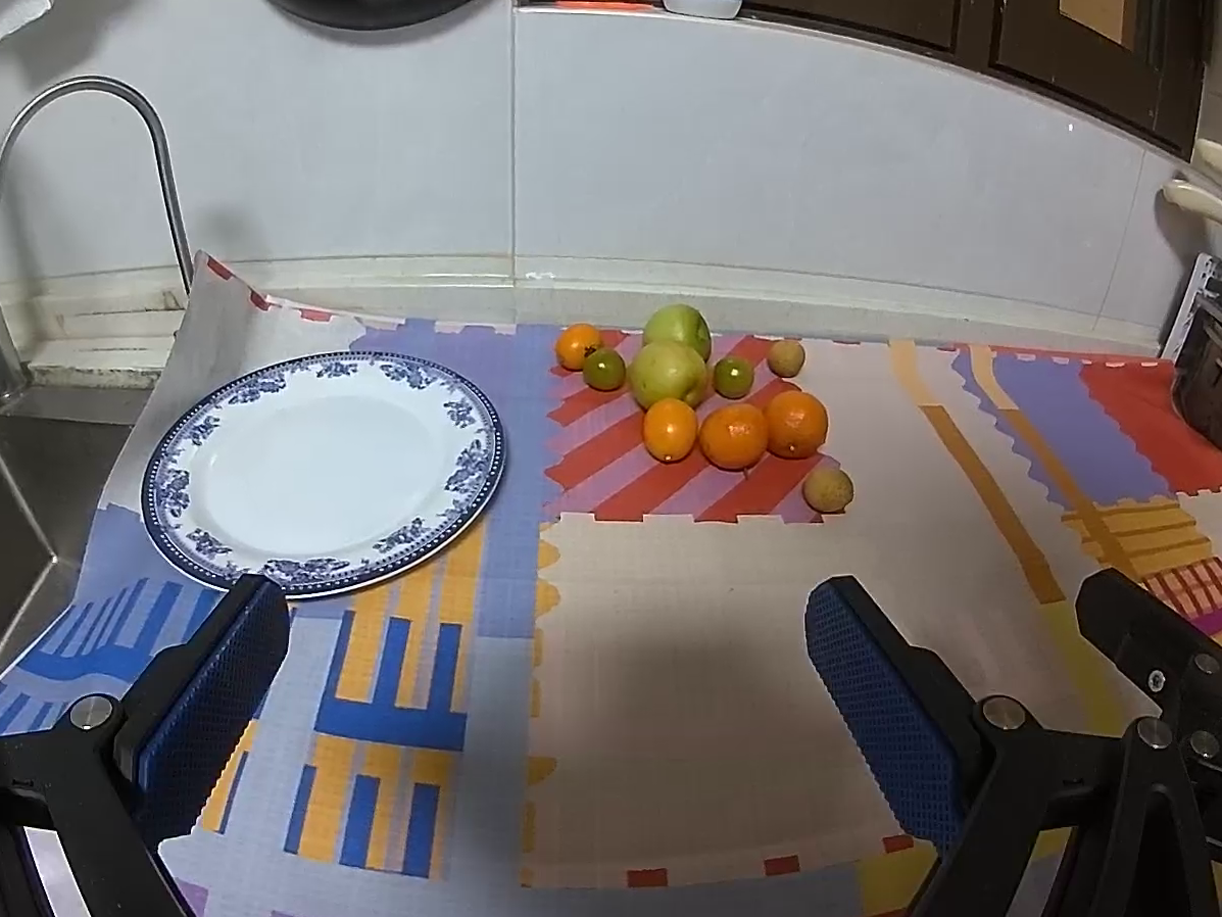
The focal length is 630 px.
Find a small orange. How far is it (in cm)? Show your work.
Position in the image: (733, 433)
Edge pixels: (726, 406), (742, 468)
Size in pixels = √((742 - 726)² + (468 - 406)²) = 64 px
Physical size ≈ 3.7 cm
Distance = focal length · physical size / size in pixels = 630 · 3.7 / 64 = 36.4 cm
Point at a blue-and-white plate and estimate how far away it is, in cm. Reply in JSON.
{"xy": [325, 475], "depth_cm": 35.0}
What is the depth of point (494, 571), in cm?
29.6
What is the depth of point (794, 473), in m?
0.358
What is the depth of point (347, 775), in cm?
20.5
